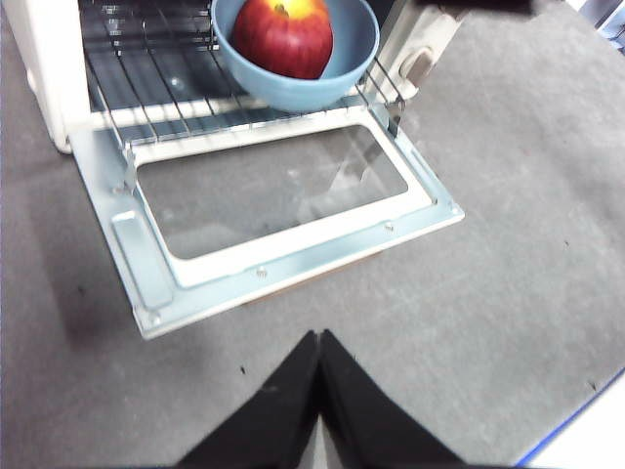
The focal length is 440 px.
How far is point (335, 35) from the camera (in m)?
0.386
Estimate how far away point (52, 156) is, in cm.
35.5
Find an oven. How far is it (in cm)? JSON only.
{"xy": [229, 199], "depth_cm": 39.0}
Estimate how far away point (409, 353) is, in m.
0.369
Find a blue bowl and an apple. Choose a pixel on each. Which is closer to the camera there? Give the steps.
Blue bowl: pixel (354, 23), depth ≈ 37.3 cm
Apple: pixel (283, 36), depth ≈ 32.7 cm
Comparison: 32.7 < 37.3
Closer to the camera: apple
